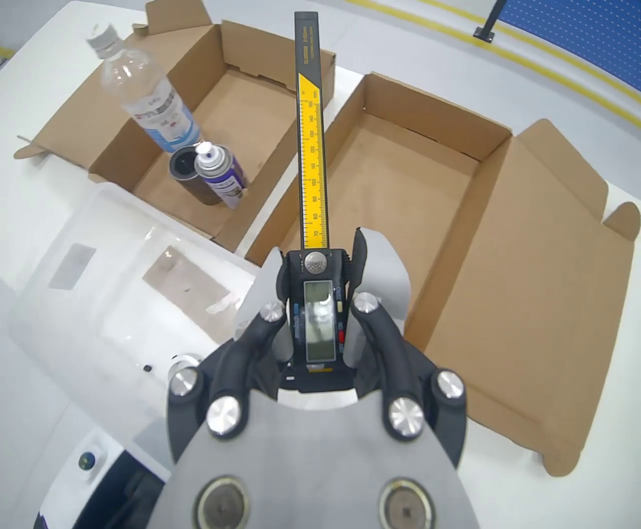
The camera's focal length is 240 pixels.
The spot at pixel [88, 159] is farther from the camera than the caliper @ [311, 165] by 6.9 inches.
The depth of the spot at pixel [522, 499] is 9.8 inches.
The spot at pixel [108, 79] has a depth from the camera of 9.3 inches.
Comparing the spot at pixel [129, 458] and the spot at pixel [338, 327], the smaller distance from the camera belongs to the spot at pixel [338, 327].
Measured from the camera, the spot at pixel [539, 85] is 55.9 inches away.
